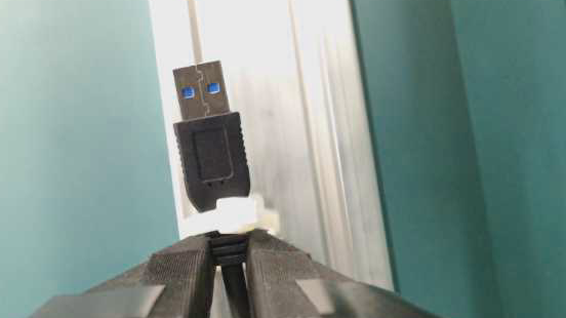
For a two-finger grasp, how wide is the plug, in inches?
0.6in.
